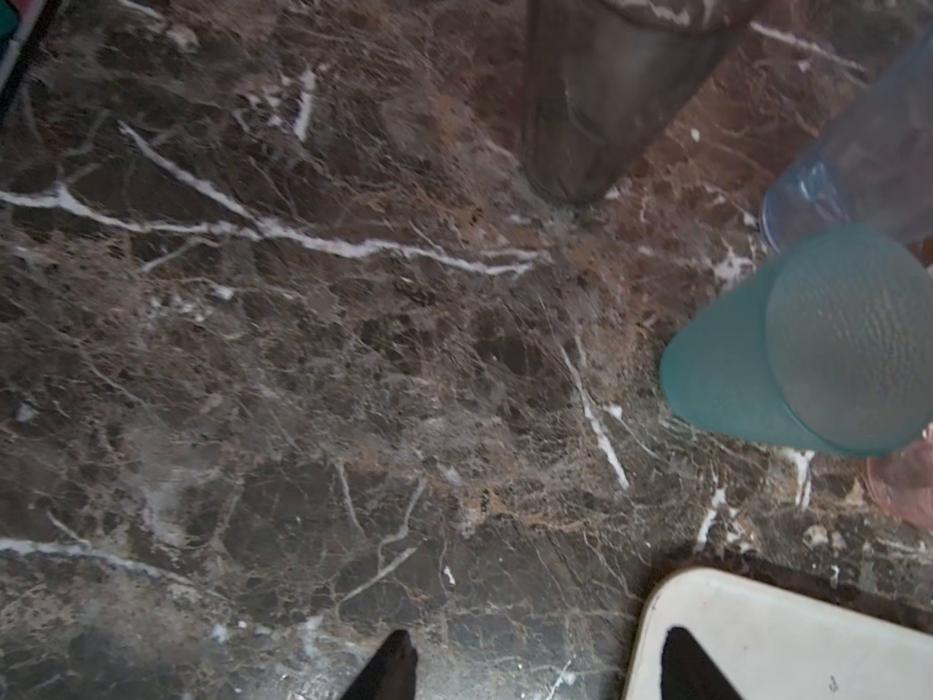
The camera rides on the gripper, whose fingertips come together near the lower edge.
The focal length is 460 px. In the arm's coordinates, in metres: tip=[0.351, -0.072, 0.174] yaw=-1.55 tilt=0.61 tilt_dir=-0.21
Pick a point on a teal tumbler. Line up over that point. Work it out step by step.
Teal tumbler: pixel (811, 363)
Going straight down, the gripper lands at: (482, 526)
Error right in the picture ≈ 0.110 m
Error up in the picture ≈ 0.067 m
Picture right, in the arm's axes = (cos(yaw), sin(yaw)) = (cos(-1.55), sin(-1.55)) = (0.021, -1.000)
Picture up, in the arm's axes = (-sin(yaw), cos(yaw)) = (1.000, 0.021)
Move = error right × picture right + error up × picture up = 0.110 × (0.021, -1.000) + 0.067 × (1.000, 0.021) = (0.069, -0.109) m
Goal = tip + move = (0.351, -0.072) + (0.069, -0.109) = (0.420, -0.181) m
Length of the move = √(0.069² + (-0.109)²) = 0.129 m
Lined up before the move (within 0.02 m)? 0.129 ≥ 0.02, so no
